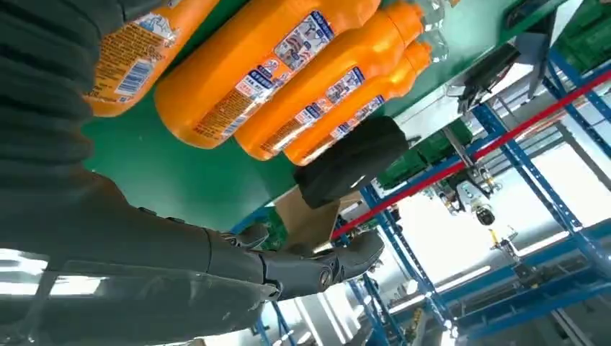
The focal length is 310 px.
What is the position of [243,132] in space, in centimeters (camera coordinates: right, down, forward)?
(-8.3, -5.7, 41.2)

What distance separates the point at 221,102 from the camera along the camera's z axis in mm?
307

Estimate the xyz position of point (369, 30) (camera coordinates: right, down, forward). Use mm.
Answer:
(74, -169, 362)

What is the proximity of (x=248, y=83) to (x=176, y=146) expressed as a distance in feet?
0.666

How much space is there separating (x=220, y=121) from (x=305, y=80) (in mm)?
119

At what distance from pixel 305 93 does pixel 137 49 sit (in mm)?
205

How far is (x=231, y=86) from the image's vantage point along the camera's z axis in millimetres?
298

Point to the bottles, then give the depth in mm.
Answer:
[267,65], 295 mm

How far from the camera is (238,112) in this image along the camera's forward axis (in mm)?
324

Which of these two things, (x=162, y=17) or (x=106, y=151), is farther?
(x=106, y=151)

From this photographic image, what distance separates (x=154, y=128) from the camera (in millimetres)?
394

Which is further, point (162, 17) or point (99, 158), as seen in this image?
point (99, 158)

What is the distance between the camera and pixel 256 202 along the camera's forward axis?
86.3 centimetres

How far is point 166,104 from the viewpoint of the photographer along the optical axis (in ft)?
1.011

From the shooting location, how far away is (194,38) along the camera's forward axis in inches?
11.97

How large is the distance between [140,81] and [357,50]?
238 mm

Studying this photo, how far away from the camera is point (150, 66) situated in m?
0.232
